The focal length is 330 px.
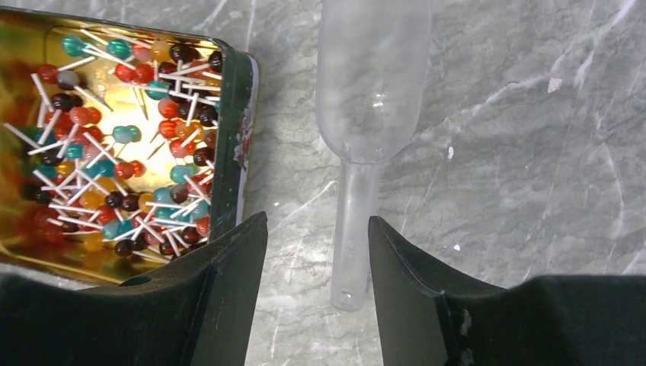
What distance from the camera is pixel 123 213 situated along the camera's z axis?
26.0 centimetres

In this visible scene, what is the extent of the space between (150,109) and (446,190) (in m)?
0.221

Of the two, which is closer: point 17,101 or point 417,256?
point 417,256

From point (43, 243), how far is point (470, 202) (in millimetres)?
328

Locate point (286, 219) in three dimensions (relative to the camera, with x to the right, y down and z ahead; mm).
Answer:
(-32, 28, 249)

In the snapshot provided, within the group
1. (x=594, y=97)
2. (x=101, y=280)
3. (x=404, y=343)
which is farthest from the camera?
(x=101, y=280)

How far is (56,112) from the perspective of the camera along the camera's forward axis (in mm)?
239

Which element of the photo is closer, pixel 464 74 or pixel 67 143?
pixel 464 74

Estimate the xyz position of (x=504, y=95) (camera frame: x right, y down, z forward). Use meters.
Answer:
(0.113, -0.055, 0.212)

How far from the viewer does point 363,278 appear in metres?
0.248

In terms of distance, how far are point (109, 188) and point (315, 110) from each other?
0.560ft

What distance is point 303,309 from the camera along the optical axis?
261mm

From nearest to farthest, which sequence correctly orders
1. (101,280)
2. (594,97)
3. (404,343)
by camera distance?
(404,343) < (594,97) < (101,280)

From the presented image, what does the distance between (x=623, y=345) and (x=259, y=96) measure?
23.2 centimetres

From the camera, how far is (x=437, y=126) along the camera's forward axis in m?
0.221

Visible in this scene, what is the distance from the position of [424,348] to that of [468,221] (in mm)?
186

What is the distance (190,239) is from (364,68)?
0.577 feet

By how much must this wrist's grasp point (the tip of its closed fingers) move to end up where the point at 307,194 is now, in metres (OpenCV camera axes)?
(-0.010, -0.009, 0.094)

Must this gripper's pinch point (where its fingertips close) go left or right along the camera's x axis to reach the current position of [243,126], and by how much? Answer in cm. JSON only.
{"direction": "left", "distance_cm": 5.1}

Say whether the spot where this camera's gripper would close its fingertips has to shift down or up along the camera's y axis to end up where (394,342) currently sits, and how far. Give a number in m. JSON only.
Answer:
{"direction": "down", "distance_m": 0.024}

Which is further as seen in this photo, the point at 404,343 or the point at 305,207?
the point at 305,207

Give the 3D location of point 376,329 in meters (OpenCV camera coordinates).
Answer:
(0.037, 0.115, 0.255)

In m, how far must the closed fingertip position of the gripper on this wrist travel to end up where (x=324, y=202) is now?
0.093

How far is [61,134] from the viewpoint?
0.241m

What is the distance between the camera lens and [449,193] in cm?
22.8

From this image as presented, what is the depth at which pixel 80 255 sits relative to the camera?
0.255m

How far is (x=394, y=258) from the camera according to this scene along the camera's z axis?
0.092 m
